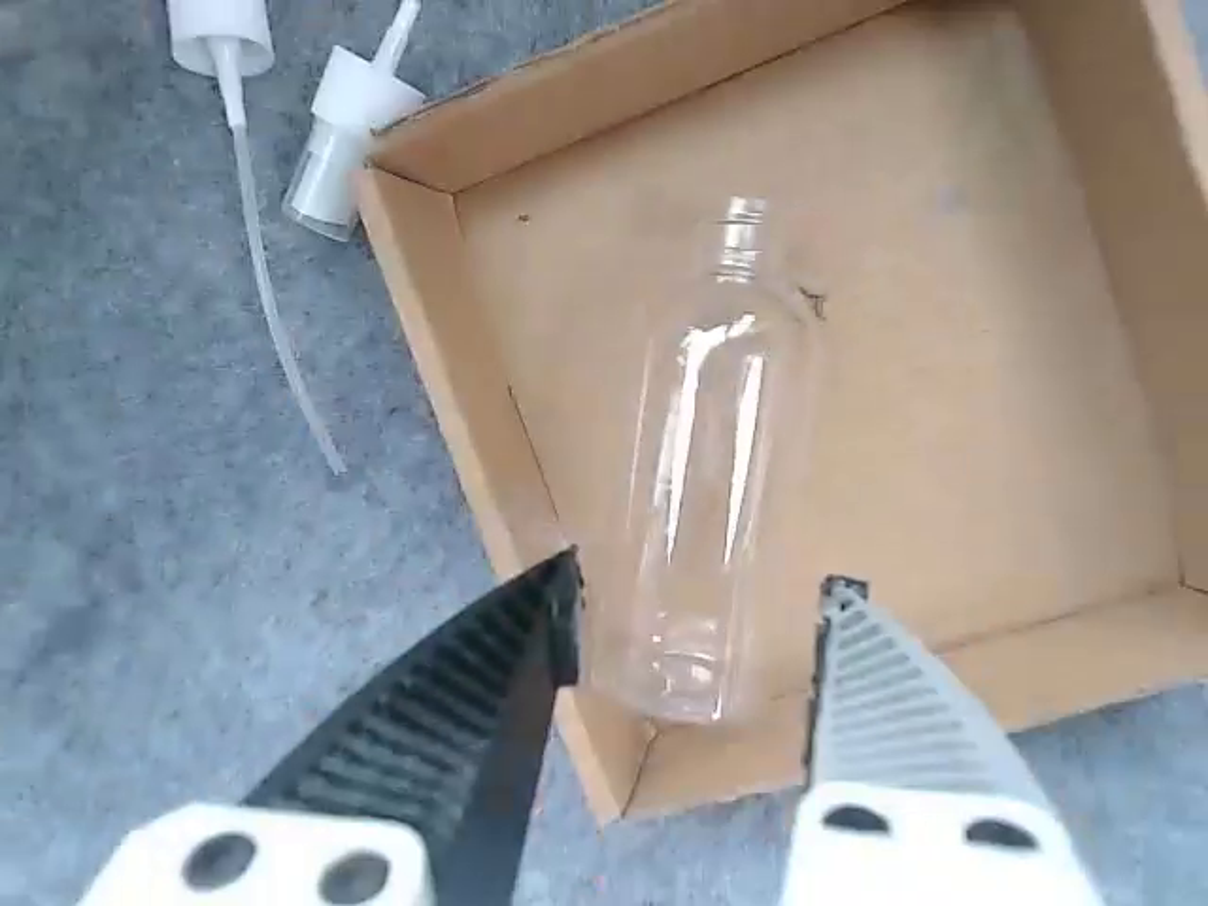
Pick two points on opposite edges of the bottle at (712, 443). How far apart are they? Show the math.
Real span ≈ 13.0 cm
Opposite edges: (667, 720), (752, 199)
Span in pixels = sqrt((752 - 667)^2 + (720 - 199)^2) = 528 px
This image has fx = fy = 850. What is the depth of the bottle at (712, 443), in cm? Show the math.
Depth = focal length * real span / span in pixels = 850 * 13.0 / 528 = 20.9 cm
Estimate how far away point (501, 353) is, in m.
0.21
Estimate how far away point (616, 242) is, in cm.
20.4
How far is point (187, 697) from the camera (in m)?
0.24
